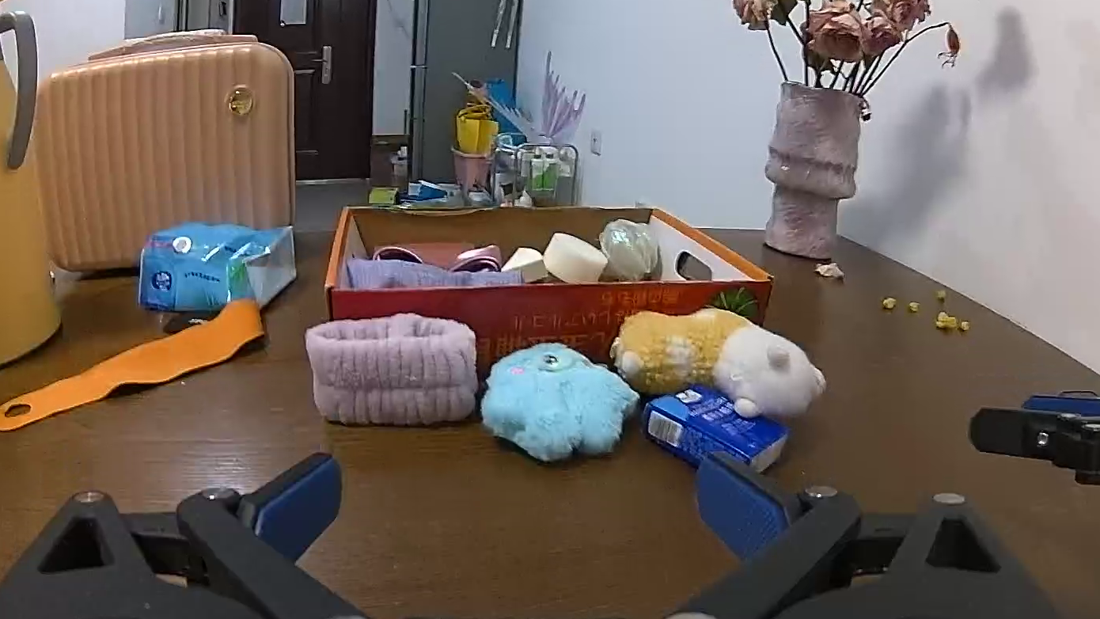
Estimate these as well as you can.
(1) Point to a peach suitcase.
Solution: (168, 150)
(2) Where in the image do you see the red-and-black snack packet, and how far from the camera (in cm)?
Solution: I can't find the red-and-black snack packet in this picture.
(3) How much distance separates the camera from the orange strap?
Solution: 36.9 cm
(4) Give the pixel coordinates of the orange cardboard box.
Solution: (548, 305)
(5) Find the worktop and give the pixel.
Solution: (445, 514)
